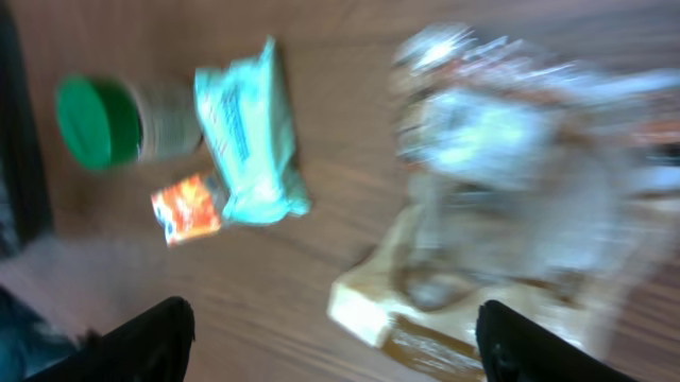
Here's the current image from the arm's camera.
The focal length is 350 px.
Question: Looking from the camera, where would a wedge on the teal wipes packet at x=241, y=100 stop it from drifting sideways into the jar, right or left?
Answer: Left

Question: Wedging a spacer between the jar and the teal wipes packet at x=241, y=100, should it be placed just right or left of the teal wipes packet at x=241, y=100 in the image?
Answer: Left

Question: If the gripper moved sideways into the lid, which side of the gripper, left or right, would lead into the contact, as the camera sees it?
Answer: Left

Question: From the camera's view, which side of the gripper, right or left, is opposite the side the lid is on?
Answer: Right

